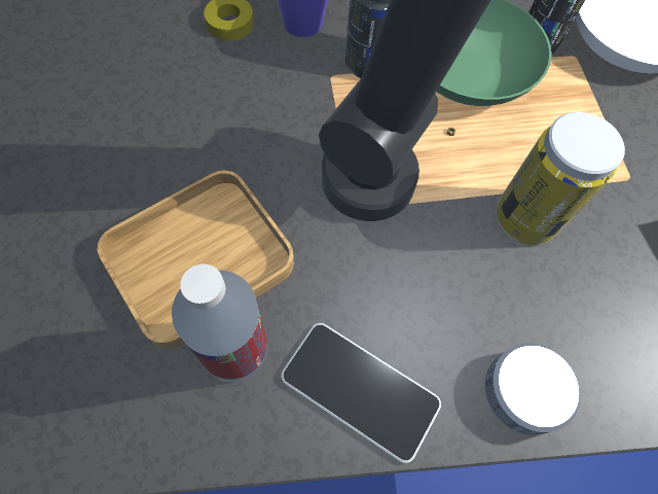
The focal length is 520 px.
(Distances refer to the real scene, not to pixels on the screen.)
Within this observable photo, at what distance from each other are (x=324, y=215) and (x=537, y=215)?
0.762 feet

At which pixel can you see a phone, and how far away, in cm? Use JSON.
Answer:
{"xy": [362, 392], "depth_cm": 51.8}

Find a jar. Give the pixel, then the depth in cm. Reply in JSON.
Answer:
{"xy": [559, 177], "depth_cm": 48.8}

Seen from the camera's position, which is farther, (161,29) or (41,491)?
(161,29)

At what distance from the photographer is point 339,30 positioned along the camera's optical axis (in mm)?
739

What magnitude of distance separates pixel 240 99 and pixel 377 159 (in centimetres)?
26.5

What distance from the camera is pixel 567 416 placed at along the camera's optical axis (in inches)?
19.28

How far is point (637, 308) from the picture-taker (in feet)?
1.891

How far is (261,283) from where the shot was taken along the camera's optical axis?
0.547 meters

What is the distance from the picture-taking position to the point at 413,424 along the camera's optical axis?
50.7 centimetres

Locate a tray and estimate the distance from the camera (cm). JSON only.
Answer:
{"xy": [188, 239], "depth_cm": 58.8}

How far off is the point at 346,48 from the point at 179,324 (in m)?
0.441

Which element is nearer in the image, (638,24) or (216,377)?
(216,377)

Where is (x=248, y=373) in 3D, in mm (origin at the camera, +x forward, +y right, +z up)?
(510, -79, -123)

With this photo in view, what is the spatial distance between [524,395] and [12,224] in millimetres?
577

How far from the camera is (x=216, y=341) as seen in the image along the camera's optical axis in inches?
15.89

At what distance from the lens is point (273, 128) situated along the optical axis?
0.662 meters

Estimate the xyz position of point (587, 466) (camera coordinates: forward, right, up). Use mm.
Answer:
(1353, 670, -569)

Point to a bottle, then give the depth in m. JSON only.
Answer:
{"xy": [220, 322], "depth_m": 0.395}

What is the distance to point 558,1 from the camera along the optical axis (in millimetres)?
655

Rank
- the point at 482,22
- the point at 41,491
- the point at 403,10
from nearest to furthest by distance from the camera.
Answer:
the point at 403,10 < the point at 41,491 < the point at 482,22
